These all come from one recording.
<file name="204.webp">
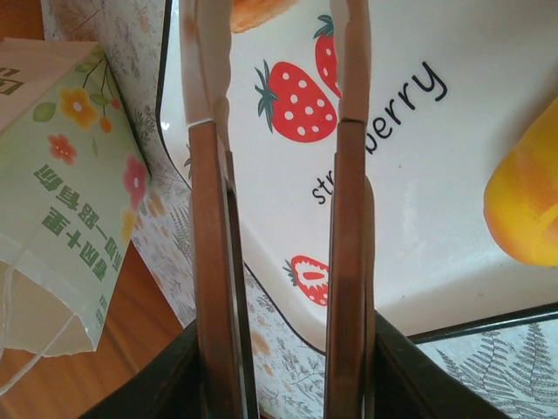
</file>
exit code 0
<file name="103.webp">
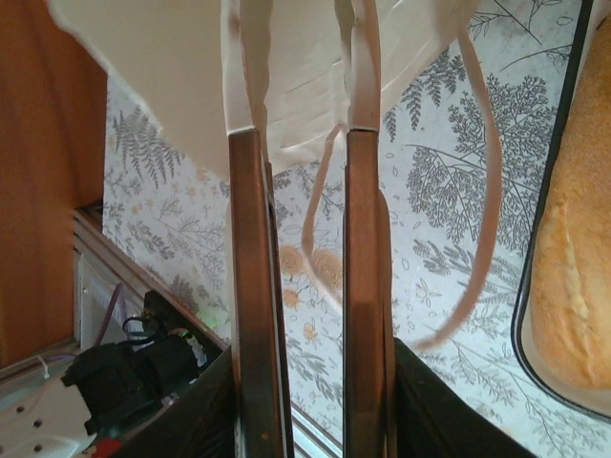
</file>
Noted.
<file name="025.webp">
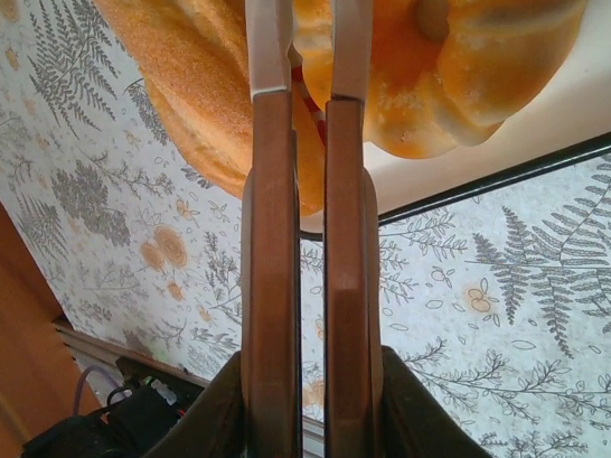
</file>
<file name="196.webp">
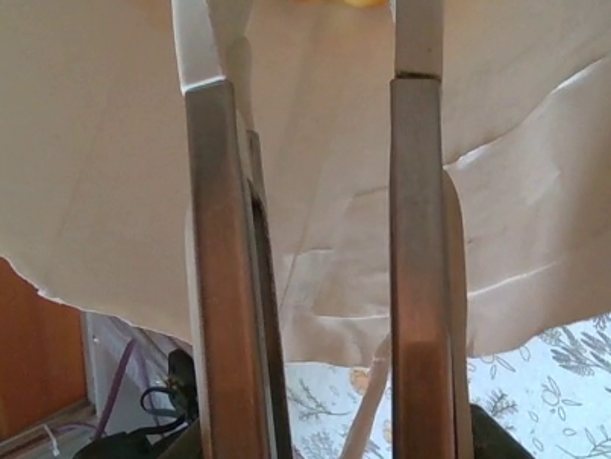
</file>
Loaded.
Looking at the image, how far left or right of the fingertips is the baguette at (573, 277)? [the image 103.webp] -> Right: 0.12 m
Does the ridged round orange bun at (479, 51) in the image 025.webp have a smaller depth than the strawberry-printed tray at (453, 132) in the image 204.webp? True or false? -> True
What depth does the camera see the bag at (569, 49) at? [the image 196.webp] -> 0.22 m
